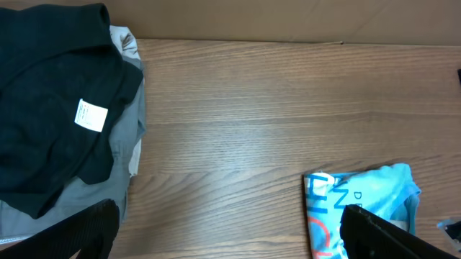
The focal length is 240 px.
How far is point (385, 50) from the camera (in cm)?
53.5
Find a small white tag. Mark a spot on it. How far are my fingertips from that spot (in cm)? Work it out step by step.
Where the fingertips would meet: pixel (228, 212), depth ≈ 9.5 cm
Small white tag: pixel (91, 114), depth ≈ 24.5 cm
Ahead = object depth − fingertip depth = 24.5 − 9.5 = 15.0 cm
Right of the fingertips ≈ -14.6 cm
Down from the fingertips ≈ -5.0 cm
Total distance = √(ahead² + right² + down²) = √(15.0² + (-14.6)² + (-5.0)²) = 21.5 cm
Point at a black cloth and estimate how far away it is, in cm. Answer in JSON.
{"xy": [63, 65], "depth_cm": 25.2}
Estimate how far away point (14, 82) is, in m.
0.25
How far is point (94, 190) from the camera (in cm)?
30.1
